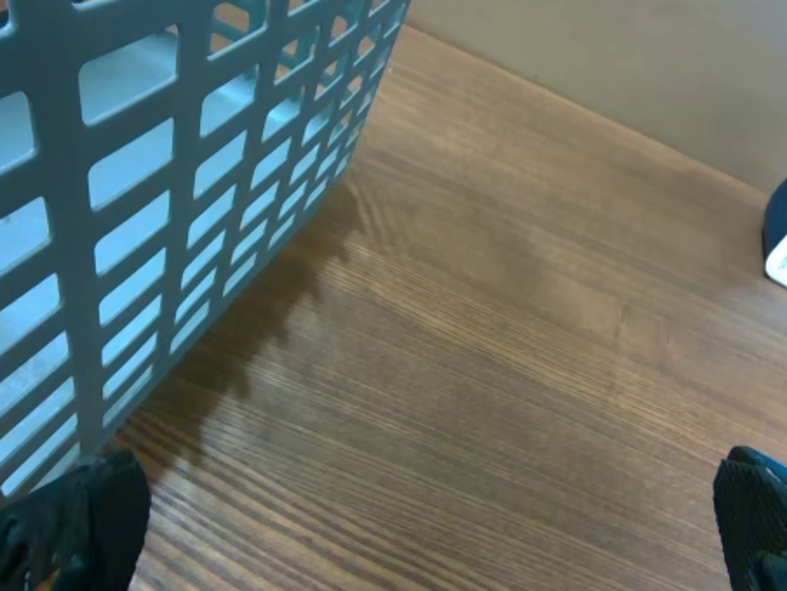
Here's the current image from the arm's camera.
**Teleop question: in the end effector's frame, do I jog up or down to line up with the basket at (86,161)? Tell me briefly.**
The gripper should go up.

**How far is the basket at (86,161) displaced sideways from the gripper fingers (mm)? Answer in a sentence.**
The left/right displacement of the basket at (86,161) relative to the tool tip is 68 millimetres to the left.

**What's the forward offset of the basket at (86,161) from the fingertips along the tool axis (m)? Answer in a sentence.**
The forward distance from the fingertips along the gripper's axis to the basket at (86,161) is 0.037 metres.

